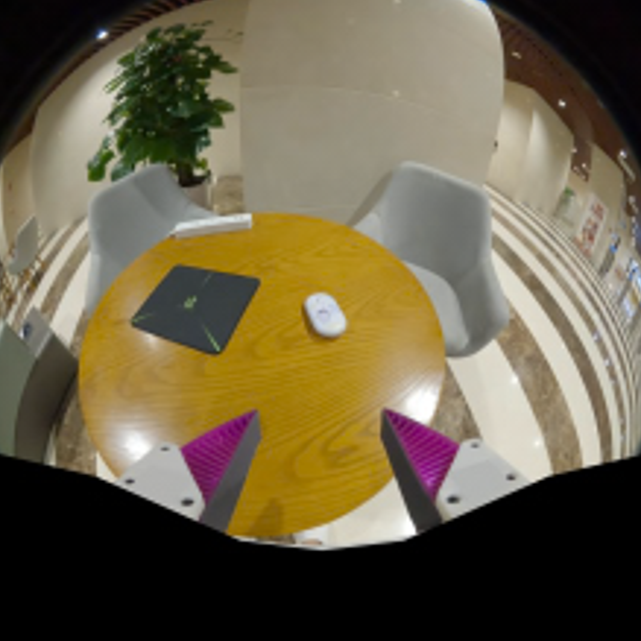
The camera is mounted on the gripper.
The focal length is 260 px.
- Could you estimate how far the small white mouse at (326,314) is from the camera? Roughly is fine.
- Depth: 45 centimetres.
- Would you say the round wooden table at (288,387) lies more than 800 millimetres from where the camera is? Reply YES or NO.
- NO.
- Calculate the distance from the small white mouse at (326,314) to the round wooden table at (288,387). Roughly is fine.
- It comes to 15 centimetres.
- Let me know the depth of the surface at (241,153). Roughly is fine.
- Close to 87 centimetres.
